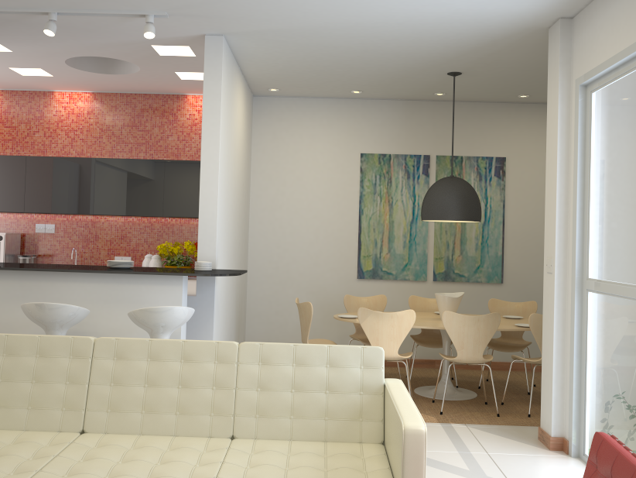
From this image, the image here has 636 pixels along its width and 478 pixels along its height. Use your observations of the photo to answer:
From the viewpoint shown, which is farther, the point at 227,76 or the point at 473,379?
the point at 473,379

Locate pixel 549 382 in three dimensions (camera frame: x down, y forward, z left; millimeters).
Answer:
(1062, 5148, -1721)

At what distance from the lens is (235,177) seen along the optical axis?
6825 mm

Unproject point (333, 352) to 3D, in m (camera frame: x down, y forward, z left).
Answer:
(0.61, 3.69, -0.08)

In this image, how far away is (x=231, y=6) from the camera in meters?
5.03

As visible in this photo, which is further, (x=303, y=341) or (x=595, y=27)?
(x=303, y=341)

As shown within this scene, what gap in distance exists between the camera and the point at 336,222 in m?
8.22

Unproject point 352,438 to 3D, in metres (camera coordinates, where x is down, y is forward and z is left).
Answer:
(1.03, 3.57, -0.18)

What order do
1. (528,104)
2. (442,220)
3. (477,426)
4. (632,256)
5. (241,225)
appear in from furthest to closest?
(528,104) → (241,225) → (442,220) → (477,426) → (632,256)

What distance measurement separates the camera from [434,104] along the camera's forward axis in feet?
26.9

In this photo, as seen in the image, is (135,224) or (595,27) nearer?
(595,27)

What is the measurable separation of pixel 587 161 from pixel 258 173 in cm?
427

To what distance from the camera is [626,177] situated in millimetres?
4278

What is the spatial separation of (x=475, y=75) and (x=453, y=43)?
3.87ft

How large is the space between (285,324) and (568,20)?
4.69 meters

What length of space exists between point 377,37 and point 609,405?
10.9 ft

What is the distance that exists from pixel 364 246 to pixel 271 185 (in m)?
1.34

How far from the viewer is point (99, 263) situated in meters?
8.24

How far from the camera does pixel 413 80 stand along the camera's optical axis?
7.25m

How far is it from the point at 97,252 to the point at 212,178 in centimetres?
314

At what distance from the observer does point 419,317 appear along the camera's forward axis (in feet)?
23.1

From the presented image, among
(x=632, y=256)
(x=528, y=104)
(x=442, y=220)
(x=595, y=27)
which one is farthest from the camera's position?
(x=528, y=104)

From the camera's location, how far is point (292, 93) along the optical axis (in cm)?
805
